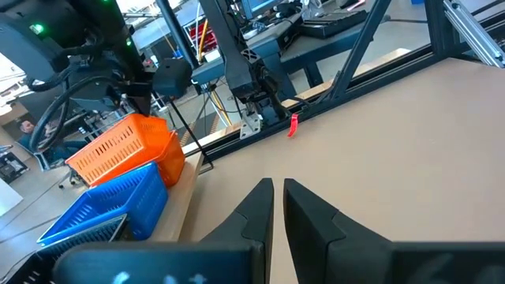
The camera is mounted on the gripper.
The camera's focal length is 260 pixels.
**Question:** Placing a thin print of this photo face down on a lightbox and looking down through the paper, which side would the orange basket at (139, 142) appear on: right or left?
**Answer:** Right

**Question:** If the black basket at (102, 231) were pushed to the right in the image, would it end up nearer the photo's centre?
**Answer:** Yes

